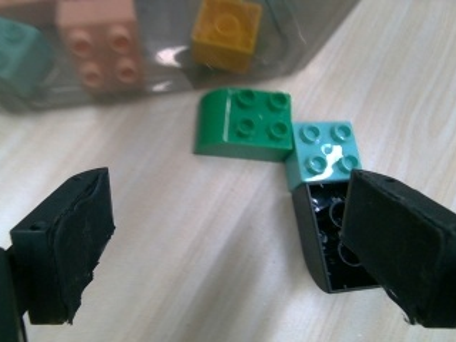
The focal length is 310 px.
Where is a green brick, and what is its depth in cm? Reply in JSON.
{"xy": [244, 126], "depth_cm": 15.4}
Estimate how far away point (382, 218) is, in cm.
8.0
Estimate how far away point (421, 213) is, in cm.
6.9
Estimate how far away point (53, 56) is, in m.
0.127
